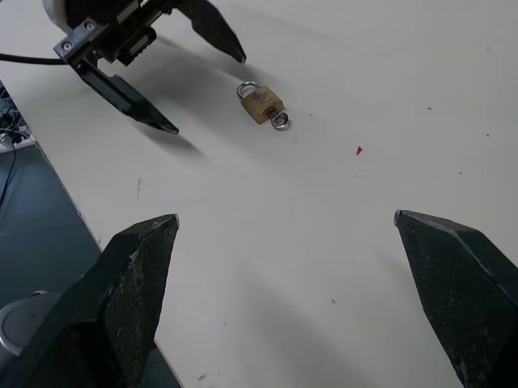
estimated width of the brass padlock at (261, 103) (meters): 0.023
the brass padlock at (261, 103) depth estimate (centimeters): 22.7
